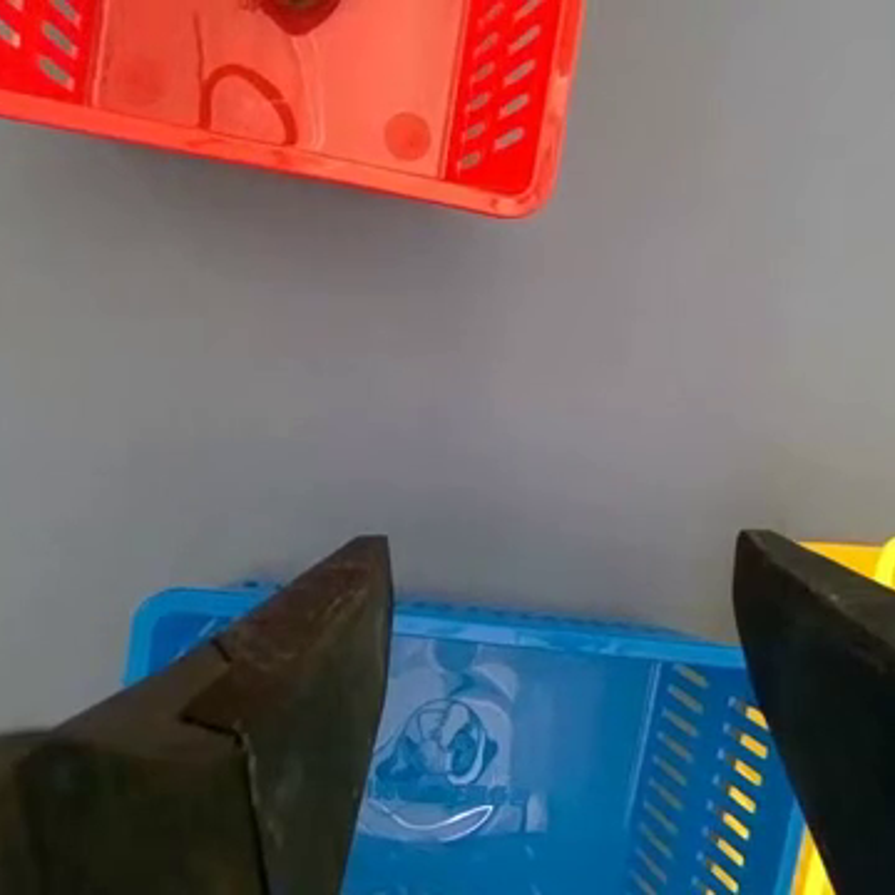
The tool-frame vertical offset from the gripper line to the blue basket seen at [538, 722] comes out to 0.10 meters down.
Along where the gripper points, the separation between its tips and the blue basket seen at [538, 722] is 0.09 meters.
